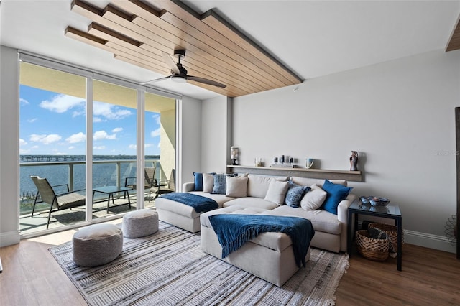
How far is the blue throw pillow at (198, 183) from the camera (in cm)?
459.8
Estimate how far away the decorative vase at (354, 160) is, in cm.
353.1
